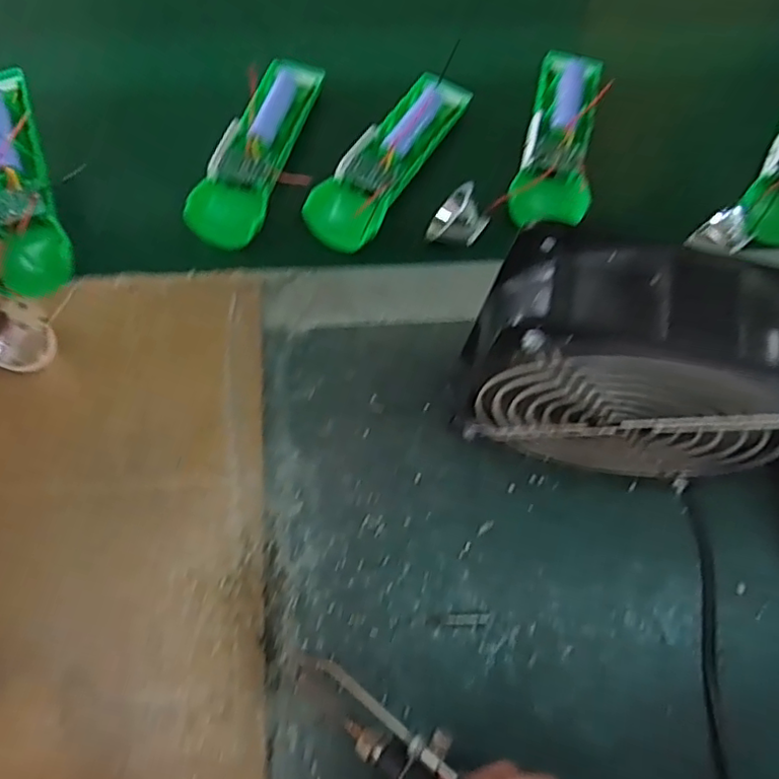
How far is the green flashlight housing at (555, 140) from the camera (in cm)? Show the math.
Edge pixels: (561, 51), (526, 228)
Real size ~ 12.7 cm
Size in pixels = sqrt((561 - 526)**2 + (228 - 51)**2) = 180 px
Focal length ~ 630 px
Depth = focal length * real size / size in pixels = 630 * 12.7 / 180 = 44.5 cm
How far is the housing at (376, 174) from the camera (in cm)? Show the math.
Edge pixels: (441, 78), (323, 244)
Real size ~ 14.5 cm
Size in pixels = sqrt((441 - 323)**2 + (244 - 78)**2) = 204 px
Depth = focal length * real size / size in pixels = 630 * 14.5 / 204 = 44.8 cm
